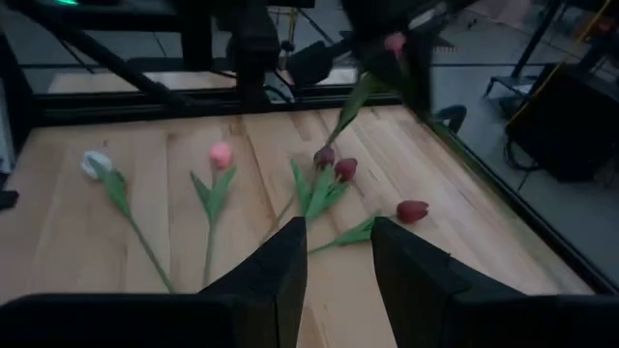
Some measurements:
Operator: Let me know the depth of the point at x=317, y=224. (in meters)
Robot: Estimated at 0.434 m.
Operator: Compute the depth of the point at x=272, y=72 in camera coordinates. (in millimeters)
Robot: The point at x=272, y=72 sits about 603 mm away.
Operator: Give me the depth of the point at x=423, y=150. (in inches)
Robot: The camera is 23.8 in from the point at x=423, y=150.
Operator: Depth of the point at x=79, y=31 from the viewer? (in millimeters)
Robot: That's 441 mm.
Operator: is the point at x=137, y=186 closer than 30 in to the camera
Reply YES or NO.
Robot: YES
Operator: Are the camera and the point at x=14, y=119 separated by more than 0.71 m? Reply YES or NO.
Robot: NO
